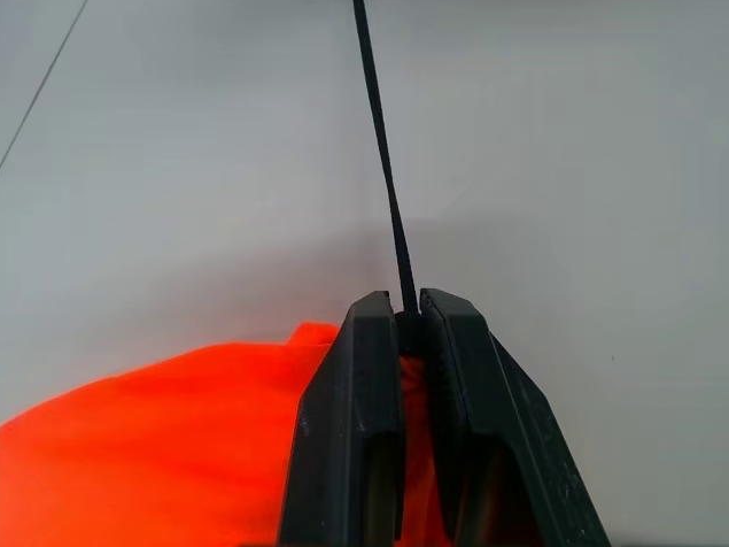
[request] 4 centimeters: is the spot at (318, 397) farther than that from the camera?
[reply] Yep
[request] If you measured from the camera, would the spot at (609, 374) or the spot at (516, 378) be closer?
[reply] spot at (516, 378)
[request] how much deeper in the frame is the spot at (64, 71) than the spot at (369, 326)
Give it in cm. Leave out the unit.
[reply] 19.9
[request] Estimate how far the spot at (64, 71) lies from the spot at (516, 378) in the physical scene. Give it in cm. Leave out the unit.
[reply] 32.5
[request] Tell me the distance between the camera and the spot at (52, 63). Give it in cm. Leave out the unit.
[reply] 28.7
